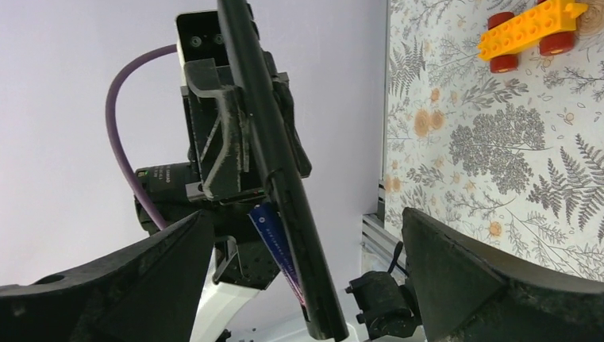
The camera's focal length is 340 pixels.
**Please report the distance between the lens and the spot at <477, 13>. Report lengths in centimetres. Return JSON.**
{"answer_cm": 43.3}

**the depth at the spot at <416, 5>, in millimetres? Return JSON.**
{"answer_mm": 563}

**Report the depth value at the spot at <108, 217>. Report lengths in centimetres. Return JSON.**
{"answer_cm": 67.8}

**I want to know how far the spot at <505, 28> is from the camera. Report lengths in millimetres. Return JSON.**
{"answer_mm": 357}

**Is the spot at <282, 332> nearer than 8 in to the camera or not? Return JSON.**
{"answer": false}

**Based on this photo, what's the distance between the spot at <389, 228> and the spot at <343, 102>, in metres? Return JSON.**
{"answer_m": 0.288}

